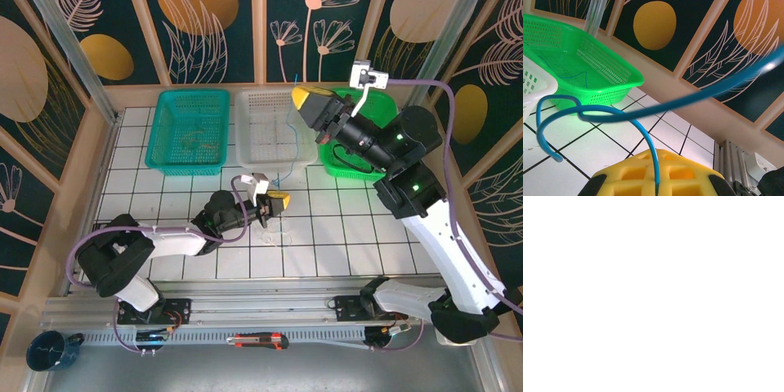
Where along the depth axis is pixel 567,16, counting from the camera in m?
Depth: 0.600 metres.

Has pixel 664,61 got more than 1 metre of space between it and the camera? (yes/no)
no

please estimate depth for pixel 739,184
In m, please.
It's roughly 0.421 metres from the lens.

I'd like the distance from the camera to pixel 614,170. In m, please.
0.068 metres, roughly.

